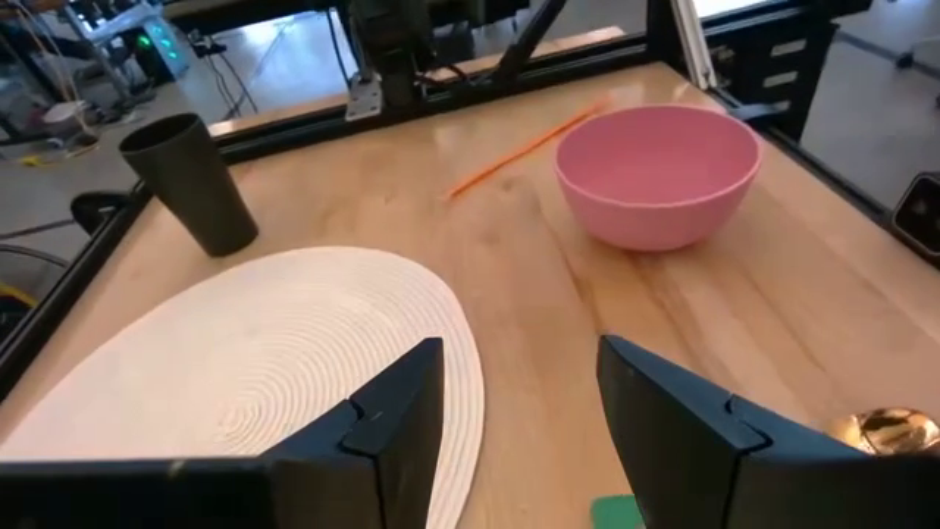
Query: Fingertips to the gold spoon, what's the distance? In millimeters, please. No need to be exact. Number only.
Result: 255
